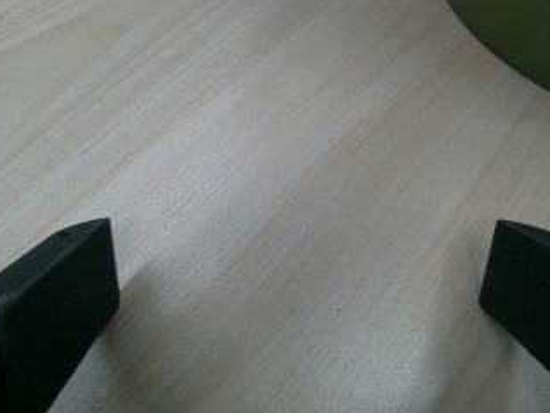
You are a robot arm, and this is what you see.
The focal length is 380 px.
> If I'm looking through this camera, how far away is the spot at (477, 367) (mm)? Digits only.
93
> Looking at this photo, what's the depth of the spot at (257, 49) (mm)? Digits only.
140
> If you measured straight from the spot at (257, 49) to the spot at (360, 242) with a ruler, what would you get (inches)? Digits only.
3.2
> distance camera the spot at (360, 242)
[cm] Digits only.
10.7
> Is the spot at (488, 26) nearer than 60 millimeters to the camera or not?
No
